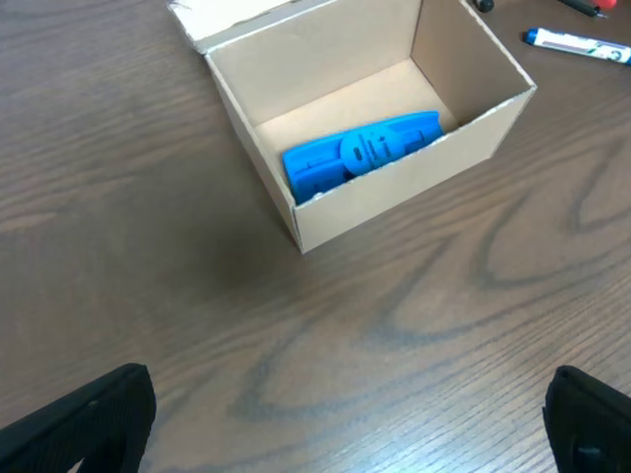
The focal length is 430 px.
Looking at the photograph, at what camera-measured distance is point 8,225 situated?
37.6 cm

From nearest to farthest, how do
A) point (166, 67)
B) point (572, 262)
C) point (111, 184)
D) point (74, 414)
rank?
point (74, 414) < point (572, 262) < point (111, 184) < point (166, 67)

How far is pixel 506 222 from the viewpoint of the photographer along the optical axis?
354 millimetres

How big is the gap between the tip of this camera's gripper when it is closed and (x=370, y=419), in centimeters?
23.9

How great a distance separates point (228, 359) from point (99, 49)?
0.331 metres

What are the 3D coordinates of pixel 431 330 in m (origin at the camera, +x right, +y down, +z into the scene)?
(0.091, 0.073, 0.328)

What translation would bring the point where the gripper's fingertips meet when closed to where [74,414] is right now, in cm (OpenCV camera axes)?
(-4.6, -0.4, -2.2)

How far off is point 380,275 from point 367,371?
76 millimetres

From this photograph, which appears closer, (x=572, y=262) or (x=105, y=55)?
(x=572, y=262)

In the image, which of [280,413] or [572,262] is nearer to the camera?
[280,413]

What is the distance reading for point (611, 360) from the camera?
1.025ft

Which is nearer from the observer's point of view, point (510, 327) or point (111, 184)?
point (510, 327)

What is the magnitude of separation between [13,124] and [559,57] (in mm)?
526

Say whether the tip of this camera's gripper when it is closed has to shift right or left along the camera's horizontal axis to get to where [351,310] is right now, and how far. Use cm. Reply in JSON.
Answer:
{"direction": "right", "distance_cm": 2.3}

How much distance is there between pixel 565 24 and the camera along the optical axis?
0.421 metres

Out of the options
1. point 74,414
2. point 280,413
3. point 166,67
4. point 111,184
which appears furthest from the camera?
point 166,67

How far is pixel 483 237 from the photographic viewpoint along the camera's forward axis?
351mm

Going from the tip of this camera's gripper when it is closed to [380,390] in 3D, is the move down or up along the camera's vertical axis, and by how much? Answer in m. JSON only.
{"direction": "down", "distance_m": 0.082}

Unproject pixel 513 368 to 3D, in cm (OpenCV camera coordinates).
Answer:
(15.1, 10.1, 31.5)

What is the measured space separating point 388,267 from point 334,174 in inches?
3.48

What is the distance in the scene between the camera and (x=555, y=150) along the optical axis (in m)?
0.374

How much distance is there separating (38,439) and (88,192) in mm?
359

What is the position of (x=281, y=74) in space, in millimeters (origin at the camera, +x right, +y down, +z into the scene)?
(-27, -133, 353)

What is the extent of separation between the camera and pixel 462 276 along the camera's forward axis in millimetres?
341

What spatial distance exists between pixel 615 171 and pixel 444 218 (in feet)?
0.547

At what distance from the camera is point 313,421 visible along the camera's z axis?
12.27 inches

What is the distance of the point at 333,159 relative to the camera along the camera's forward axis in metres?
0.352
